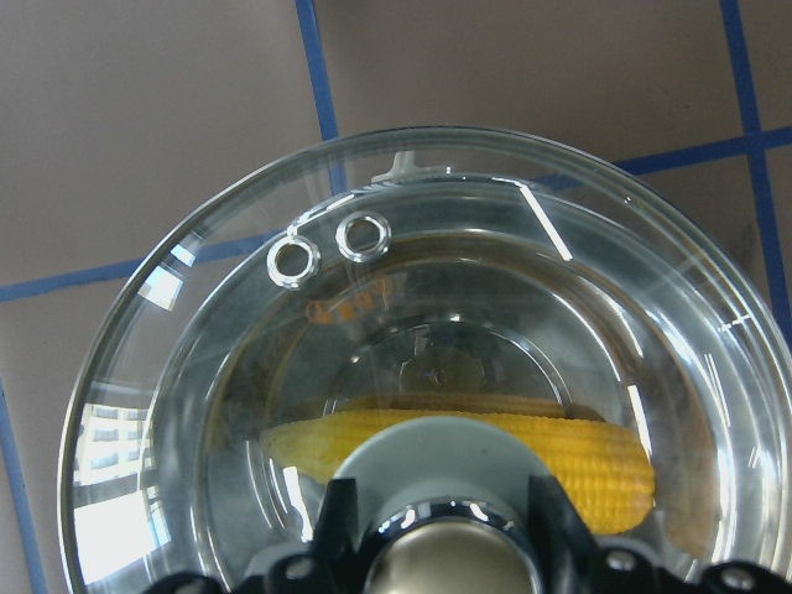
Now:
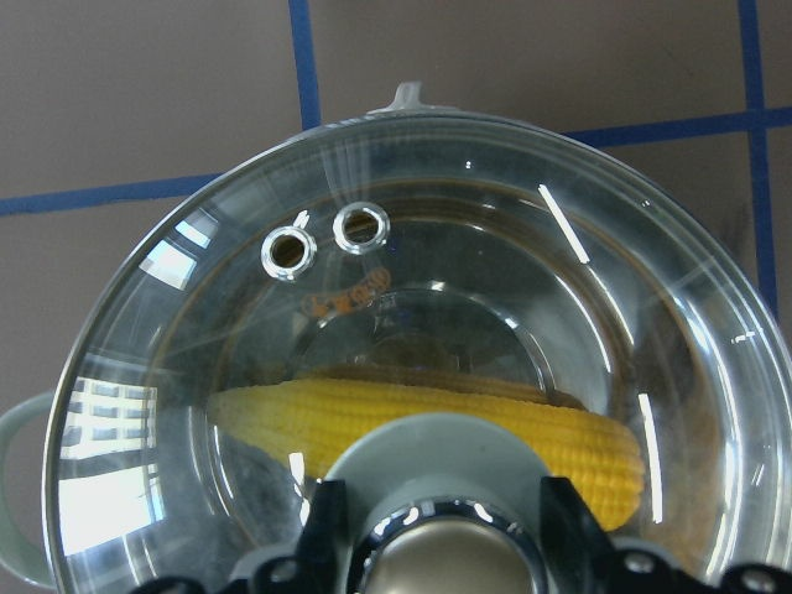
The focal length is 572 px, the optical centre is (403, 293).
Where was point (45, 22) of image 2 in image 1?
[110, 116]
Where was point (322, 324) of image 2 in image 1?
[354, 360]
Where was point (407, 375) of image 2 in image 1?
[434, 404]
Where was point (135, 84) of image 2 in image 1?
[188, 162]
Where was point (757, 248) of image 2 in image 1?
[767, 263]
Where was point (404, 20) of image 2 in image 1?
[415, 84]
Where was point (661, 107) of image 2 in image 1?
[660, 139]
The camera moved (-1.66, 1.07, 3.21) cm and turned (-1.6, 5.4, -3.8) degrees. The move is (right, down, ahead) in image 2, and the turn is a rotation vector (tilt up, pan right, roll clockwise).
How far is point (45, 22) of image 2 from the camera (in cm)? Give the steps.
Same point in image 1: (110, 116)
Lens distortion: small
Corrected for the turn = (110, 116) rotated by (1.6, -5.4, 3.8) degrees = (49, 66)
Disparity in y = 66 − 22 = 44 px
Pixels from centre = 66 − 293 = -227 px
Depth = (focal length × move down − pixels from centre × move ahead) ÷ disparity = (572 × 1.07 − (-227) × 3.21) ÷ 44 = (612.04 − (-728.67)) ÷ 44 = 1340.71 ÷ 44 = 30.5 cm
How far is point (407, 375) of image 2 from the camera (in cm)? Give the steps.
Same point in image 1: (434, 404)
Lens distortion: small
Corrected for the turn = (434, 404) rotated by (1.6, -5.4, 3.8) degrees = (373, 388)
Disparity in x = 373 − 407 = -34 px
Pixels from centre = 373 − 403 = -30 px
Depth = (focal length × move right − pixels from centre × move ahead) ÷ disparity = (572 × (-1.66) − (-30) × 3.21) ÷ (-34) = (-949.52 − (-96.3)) ÷ (-34) = -853.22 ÷ (-34) = 25.1 cm
